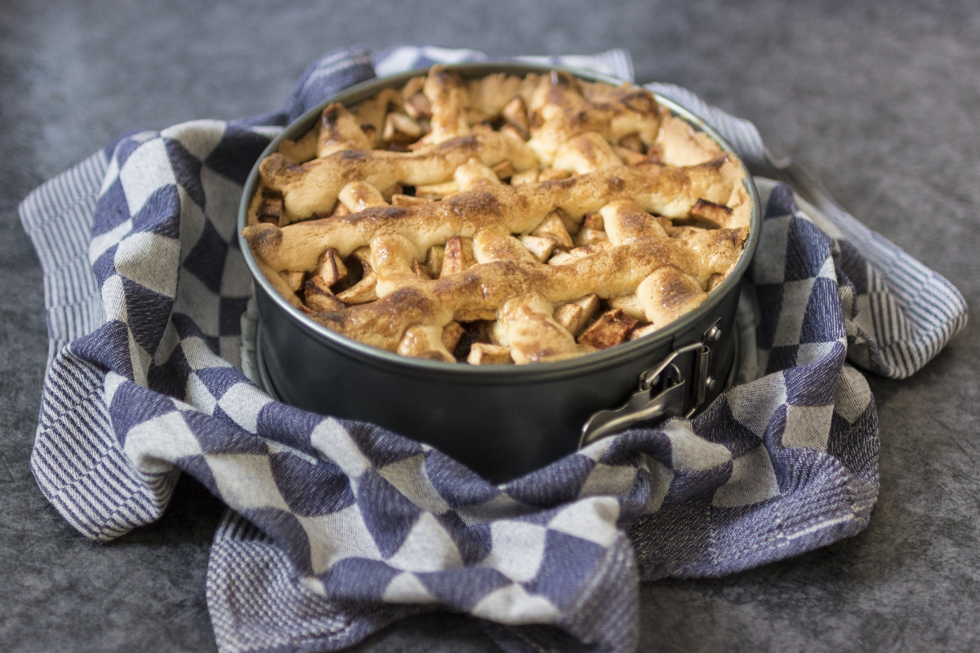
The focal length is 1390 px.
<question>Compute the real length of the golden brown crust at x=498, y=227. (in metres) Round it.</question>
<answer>Maybe 0.24 metres.</answer>
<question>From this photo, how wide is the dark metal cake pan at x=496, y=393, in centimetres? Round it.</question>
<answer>About 20 centimetres.</answer>
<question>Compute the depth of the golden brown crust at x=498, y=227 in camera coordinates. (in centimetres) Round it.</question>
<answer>64 centimetres from the camera.</answer>
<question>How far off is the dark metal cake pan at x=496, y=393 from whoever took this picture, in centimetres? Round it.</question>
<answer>Around 57 centimetres.</answer>
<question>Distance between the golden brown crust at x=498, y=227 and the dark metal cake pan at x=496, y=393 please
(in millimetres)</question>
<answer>Just about 99 millimetres.</answer>
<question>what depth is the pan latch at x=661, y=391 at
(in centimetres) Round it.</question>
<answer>Looks like 60 centimetres.</answer>
